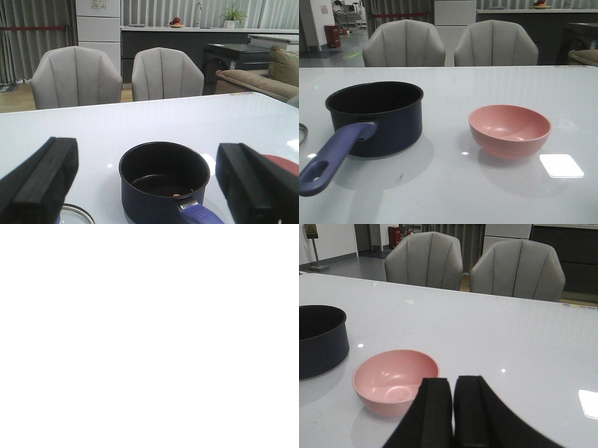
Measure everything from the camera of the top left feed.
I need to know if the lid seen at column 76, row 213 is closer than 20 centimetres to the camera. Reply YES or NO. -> NO
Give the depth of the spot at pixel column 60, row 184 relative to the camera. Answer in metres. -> 0.085 metres
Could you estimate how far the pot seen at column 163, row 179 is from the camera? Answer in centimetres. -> 51.7 centimetres
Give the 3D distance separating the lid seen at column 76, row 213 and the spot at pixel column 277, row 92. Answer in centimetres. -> 147.9 centimetres
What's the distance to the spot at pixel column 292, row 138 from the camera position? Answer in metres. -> 0.737 metres
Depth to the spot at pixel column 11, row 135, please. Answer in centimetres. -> 68.6 centimetres
